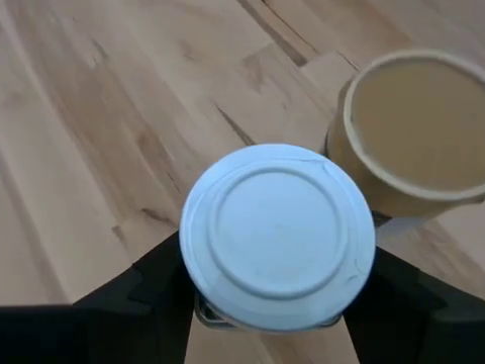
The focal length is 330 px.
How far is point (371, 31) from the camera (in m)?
0.259
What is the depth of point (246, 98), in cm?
24.5
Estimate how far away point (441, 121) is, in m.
0.110
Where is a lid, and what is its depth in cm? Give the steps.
Position in the image: (278, 242)
Edge pixels: (180, 238), (374, 238)
Size in pixels = 374 - 180 = 194 px
Real size ≈ 4.5 cm
Depth = focal length * real size / size in pixels = 330 * 4.5 / 194 = 7.7 cm
